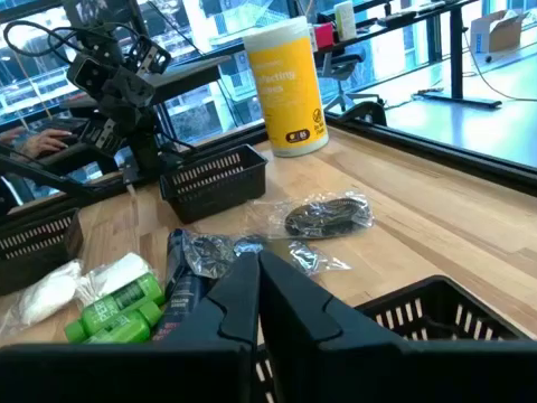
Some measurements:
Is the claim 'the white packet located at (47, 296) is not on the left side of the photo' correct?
No
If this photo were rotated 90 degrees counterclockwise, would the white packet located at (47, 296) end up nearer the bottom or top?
Bottom
